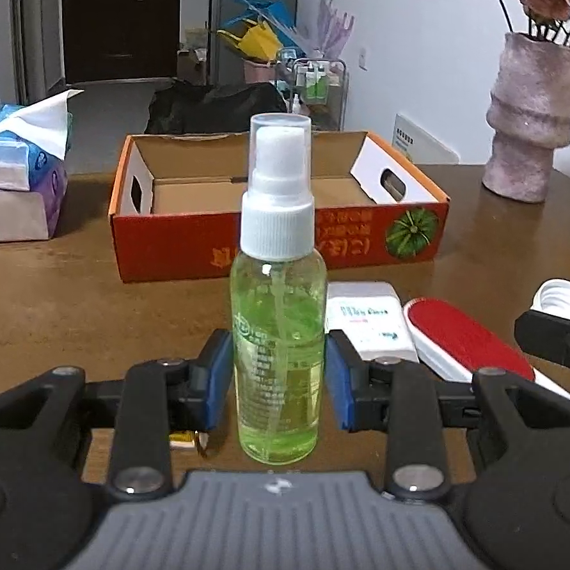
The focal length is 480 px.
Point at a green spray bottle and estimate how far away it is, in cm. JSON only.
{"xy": [277, 279], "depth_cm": 13.2}
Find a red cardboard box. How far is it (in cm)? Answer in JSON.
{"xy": [178, 190], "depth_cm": 62.0}
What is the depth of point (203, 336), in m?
0.379
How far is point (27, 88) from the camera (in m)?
3.450
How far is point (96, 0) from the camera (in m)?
4.074
